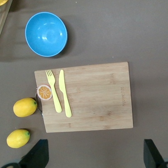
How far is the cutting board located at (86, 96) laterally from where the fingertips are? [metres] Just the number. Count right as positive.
-0.061
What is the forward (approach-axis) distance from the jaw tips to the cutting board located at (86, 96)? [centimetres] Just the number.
41.1
